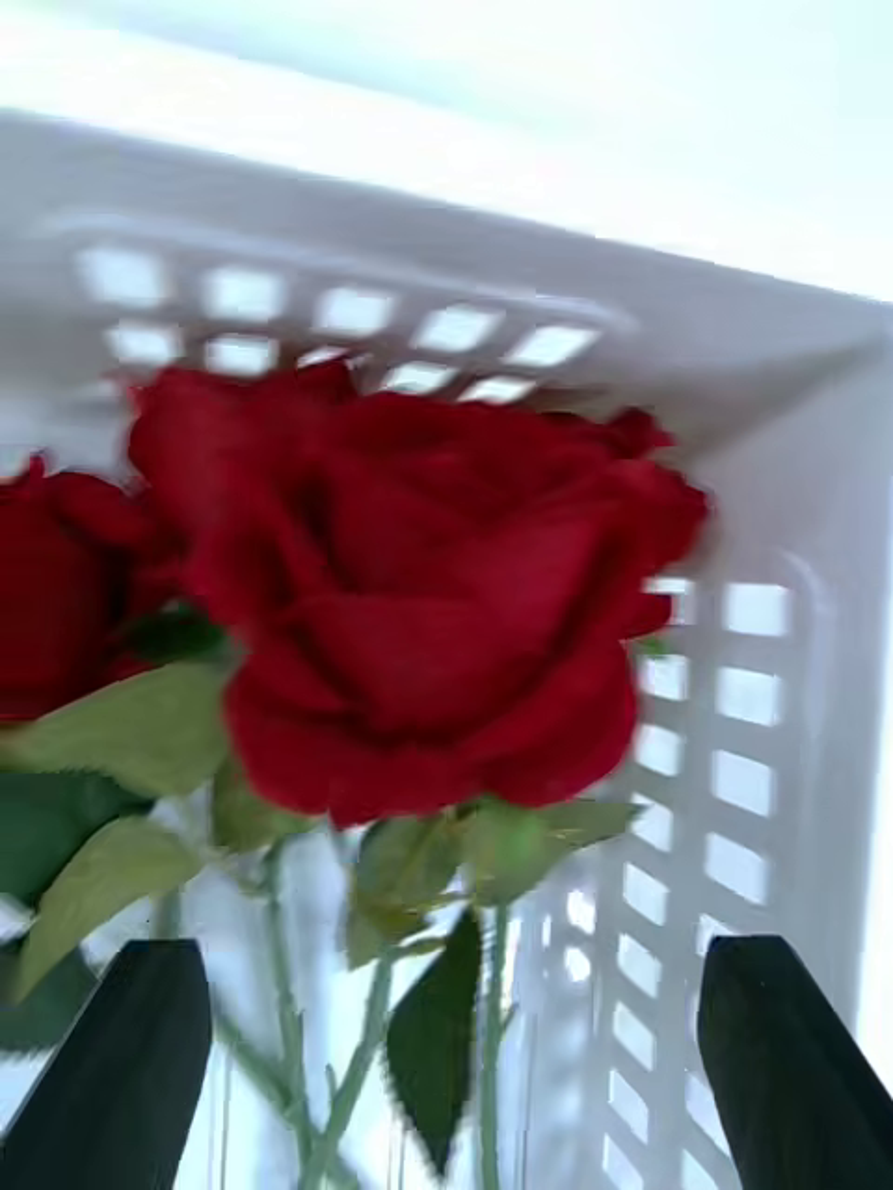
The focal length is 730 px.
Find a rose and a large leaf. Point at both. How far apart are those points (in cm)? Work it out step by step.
Rose: pixel (73, 564), depth ≈ 14.8 cm
Large leaf: pixel (428, 1047), depth ≈ 15.8 cm
Gap across the image ≈ 12.8 cm
Depth gap = 15.8 - 14.8 = 1.0 cm
Distance = sqrt(gap across the image^2 + depth gap^2) = sqrt(12.8^2 + 1.0^2) = 12.8 cm
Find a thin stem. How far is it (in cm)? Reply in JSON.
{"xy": [352, 1075], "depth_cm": 24.1}
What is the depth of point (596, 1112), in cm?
26.4
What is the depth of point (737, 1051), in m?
0.095
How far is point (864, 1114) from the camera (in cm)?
7.4
